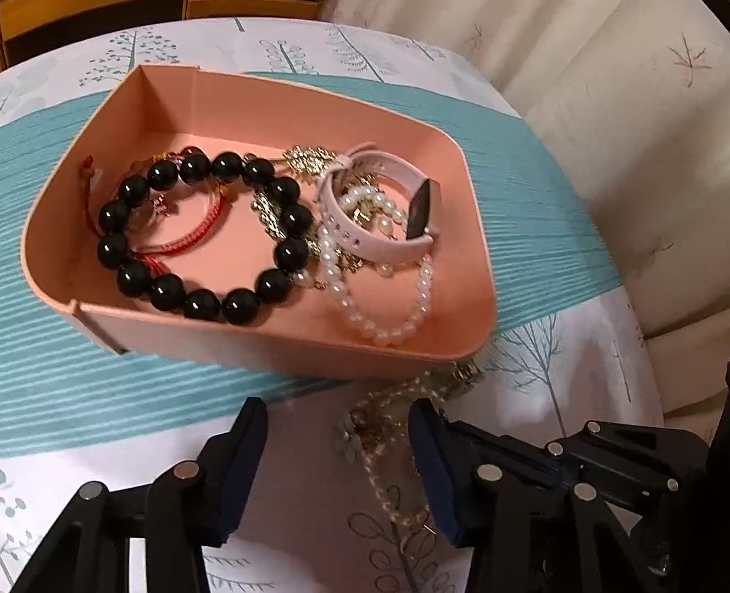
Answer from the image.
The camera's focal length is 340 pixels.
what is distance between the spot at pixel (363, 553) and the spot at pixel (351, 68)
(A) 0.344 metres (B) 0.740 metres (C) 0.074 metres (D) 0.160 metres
A
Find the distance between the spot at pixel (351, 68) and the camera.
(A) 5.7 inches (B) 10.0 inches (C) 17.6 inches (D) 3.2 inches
B
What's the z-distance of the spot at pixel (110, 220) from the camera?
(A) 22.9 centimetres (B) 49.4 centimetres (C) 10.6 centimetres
C
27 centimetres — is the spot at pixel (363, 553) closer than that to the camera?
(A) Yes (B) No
A
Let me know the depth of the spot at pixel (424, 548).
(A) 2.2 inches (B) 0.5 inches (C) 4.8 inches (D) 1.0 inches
C
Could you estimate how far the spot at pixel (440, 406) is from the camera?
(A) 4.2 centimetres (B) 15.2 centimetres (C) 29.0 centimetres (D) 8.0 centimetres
B
